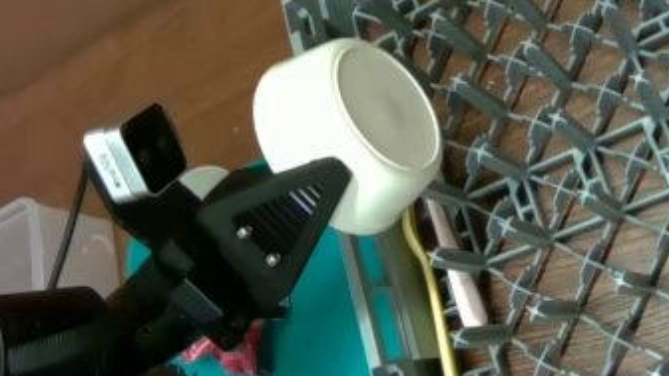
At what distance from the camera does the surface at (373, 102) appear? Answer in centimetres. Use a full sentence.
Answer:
The surface at (373, 102) has a depth from the camera of 35.0 centimetres.
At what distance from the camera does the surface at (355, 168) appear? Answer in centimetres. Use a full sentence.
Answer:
The surface at (355, 168) has a depth from the camera of 33.5 centimetres.
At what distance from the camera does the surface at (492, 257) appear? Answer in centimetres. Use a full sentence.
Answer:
The surface at (492, 257) has a depth from the camera of 45.4 centimetres.
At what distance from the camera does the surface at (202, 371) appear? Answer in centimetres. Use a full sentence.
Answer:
The surface at (202, 371) has a depth from the camera of 62.5 centimetres.
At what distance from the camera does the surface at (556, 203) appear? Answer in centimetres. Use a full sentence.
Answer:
The surface at (556, 203) has a depth from the camera of 42.6 centimetres.
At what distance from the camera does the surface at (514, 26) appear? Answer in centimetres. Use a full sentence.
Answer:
The surface at (514, 26) has a depth from the camera of 48.9 centimetres.
